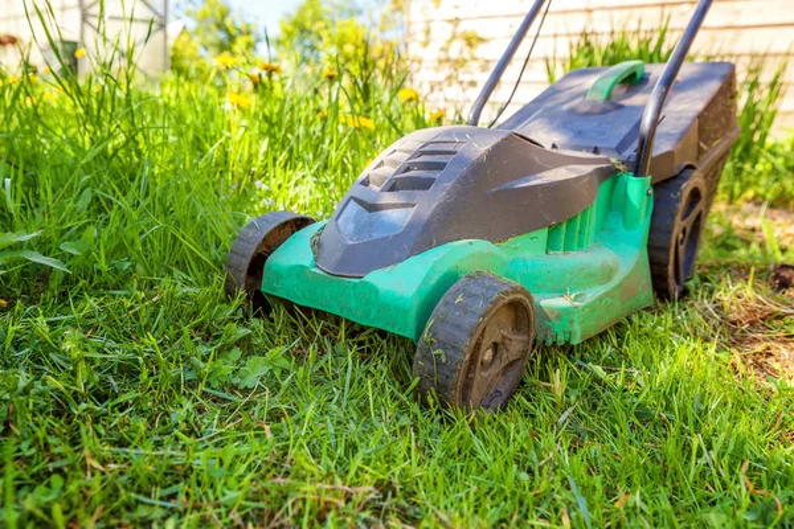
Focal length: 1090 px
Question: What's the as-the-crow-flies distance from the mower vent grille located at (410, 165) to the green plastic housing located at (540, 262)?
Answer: 0.20 m

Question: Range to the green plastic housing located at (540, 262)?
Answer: 1.36 m

